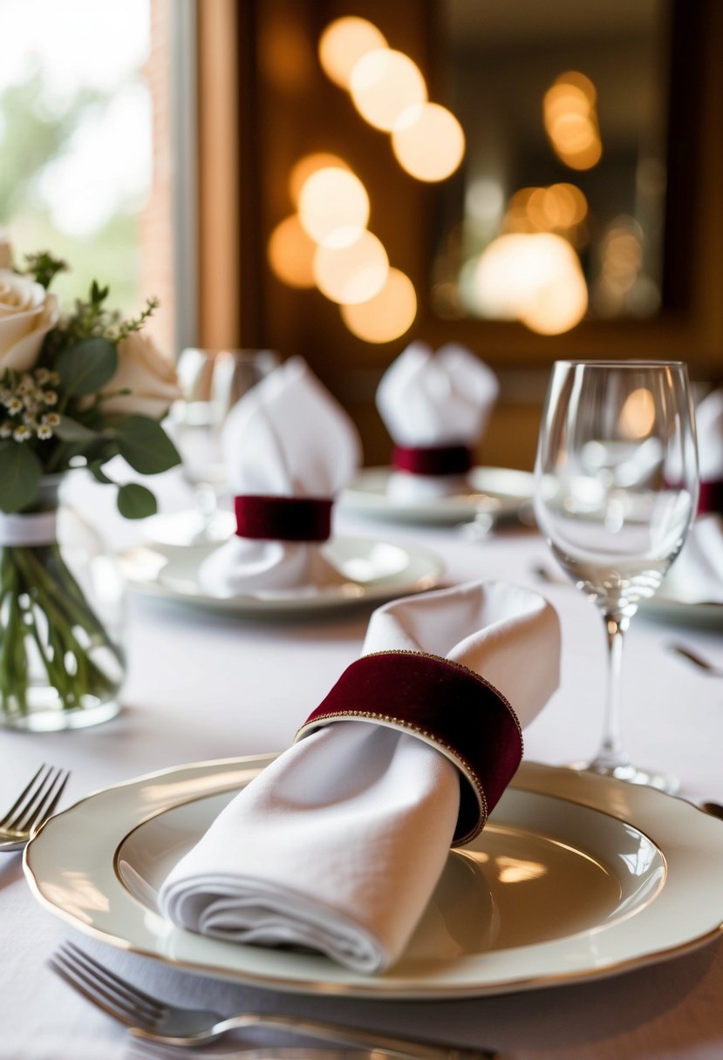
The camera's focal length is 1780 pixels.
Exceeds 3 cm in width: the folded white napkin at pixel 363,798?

Yes

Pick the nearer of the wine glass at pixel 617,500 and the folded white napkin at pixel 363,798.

That would be the folded white napkin.

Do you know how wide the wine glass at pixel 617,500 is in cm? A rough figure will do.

Looks like 8 cm.

